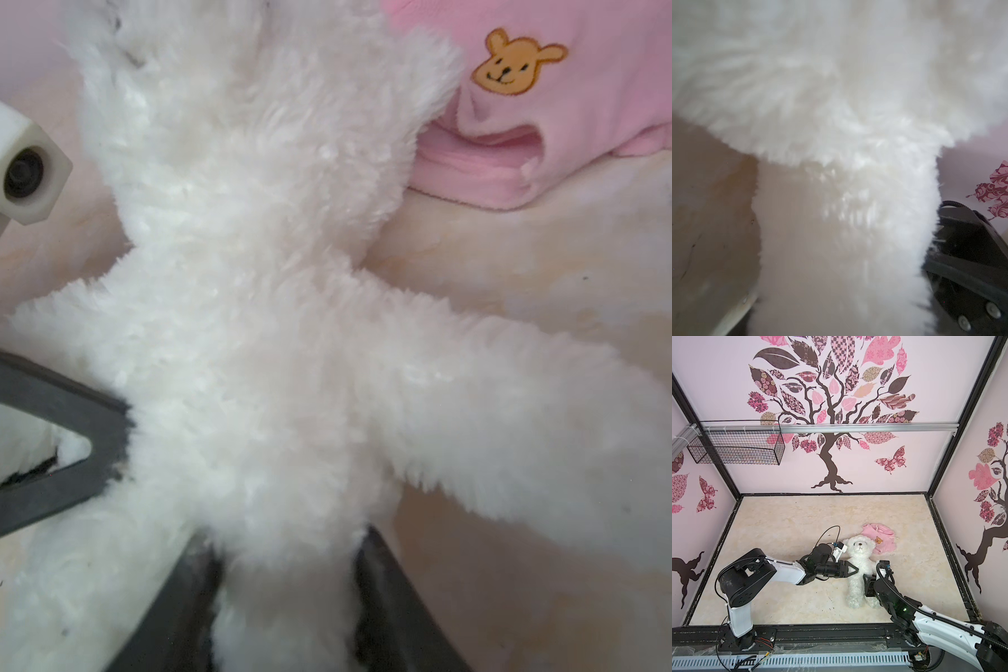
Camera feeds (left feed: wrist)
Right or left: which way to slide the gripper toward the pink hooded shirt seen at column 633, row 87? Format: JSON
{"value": "right"}
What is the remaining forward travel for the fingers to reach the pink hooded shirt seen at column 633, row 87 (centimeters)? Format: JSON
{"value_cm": 12}
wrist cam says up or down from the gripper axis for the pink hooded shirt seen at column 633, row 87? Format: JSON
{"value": "up"}
